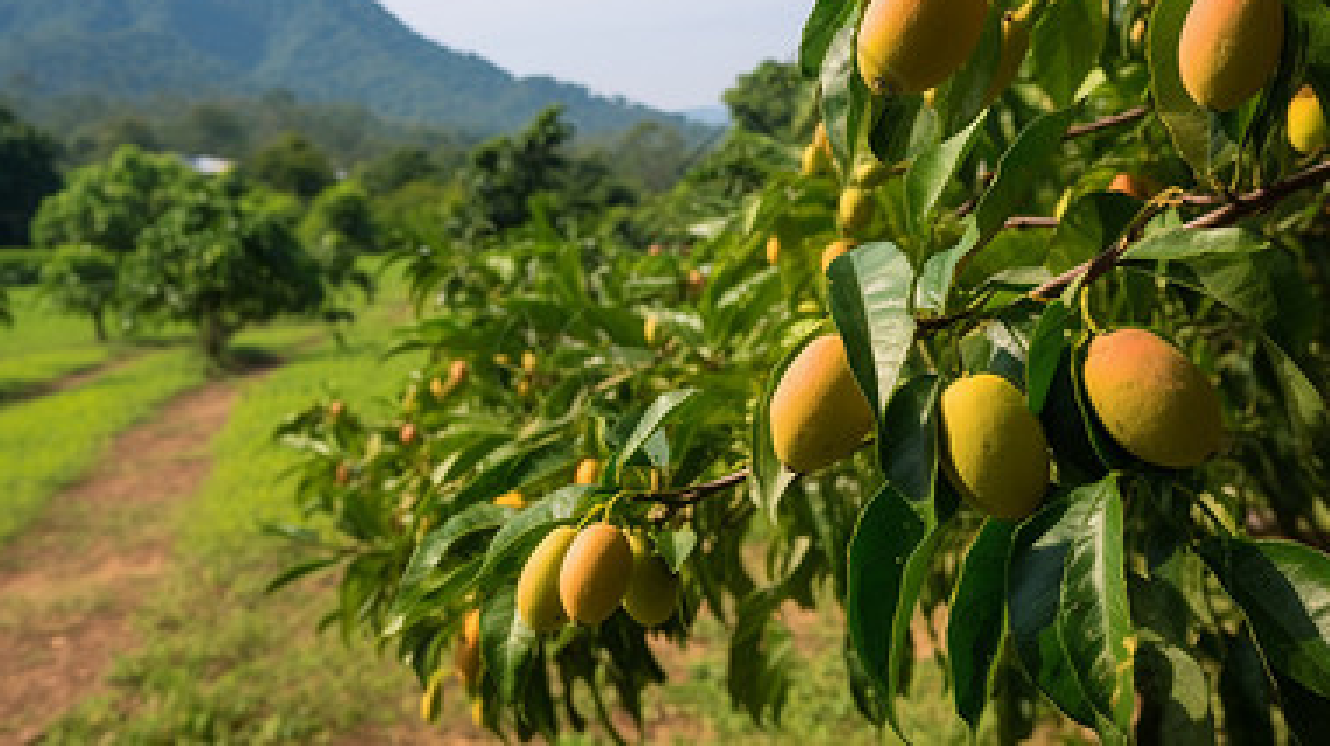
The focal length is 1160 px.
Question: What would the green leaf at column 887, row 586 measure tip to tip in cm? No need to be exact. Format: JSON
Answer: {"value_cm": 14}

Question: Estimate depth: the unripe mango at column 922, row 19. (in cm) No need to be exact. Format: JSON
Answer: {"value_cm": 73}

